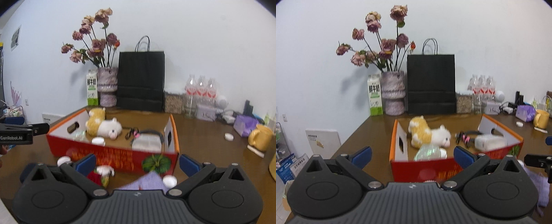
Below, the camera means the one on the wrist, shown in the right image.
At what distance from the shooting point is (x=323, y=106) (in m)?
0.831

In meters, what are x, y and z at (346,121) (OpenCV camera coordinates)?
(-0.490, 0.044, 0.860)

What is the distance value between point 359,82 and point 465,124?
679 millimetres

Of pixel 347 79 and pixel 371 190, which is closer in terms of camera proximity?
pixel 371 190

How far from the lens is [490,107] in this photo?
25.89 inches

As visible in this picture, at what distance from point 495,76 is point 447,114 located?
1.491ft

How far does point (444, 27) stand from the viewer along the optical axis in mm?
647

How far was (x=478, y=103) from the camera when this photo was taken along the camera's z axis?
2.194 feet

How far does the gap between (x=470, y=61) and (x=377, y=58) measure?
1.832 feet

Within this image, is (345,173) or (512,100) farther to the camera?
(512,100)

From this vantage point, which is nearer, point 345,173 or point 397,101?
point 345,173

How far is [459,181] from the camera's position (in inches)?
2.45

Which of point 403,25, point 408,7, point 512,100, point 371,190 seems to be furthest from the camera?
point 512,100

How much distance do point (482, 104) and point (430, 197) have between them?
74.1 centimetres

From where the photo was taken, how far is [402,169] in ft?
0.729

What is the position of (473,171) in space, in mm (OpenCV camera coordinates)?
(39, 36, 70)

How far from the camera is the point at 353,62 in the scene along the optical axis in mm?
514

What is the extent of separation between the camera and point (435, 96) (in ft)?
2.202

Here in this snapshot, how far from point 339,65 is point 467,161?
3.052 feet

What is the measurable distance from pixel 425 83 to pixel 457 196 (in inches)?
25.39

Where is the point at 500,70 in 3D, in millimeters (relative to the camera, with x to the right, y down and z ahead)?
(612, -312, 708)

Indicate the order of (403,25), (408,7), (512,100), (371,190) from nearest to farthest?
(371,190)
(403,25)
(408,7)
(512,100)

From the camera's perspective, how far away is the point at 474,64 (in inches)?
28.00
